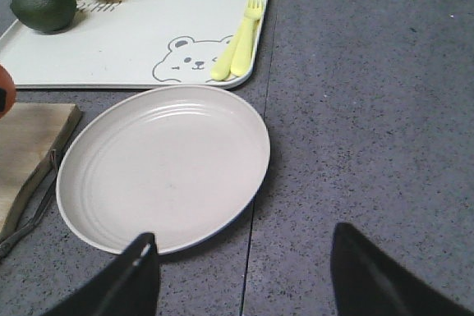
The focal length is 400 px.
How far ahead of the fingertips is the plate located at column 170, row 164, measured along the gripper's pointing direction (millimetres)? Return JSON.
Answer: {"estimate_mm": 269}
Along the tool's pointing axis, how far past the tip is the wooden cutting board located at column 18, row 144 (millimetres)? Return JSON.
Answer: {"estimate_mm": 309}
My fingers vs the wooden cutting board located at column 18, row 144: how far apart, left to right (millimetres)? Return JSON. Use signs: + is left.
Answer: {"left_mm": 243}
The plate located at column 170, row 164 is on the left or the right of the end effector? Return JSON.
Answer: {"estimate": "left"}
